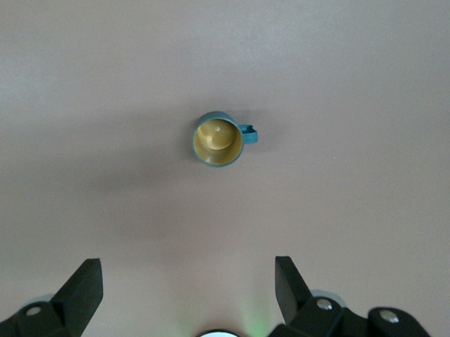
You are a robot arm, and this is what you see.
alignment offset from the gripper's centerline to the handle @ (249, 133): 80 millimetres to the right, 59 millimetres up.
the handle @ (249, 133) along-axis offset from fingertips: 320 millimetres.
tip-to-cup @ (220, 139) offset: 36 millimetres to the right, 45 millimetres up, 380 millimetres forward.
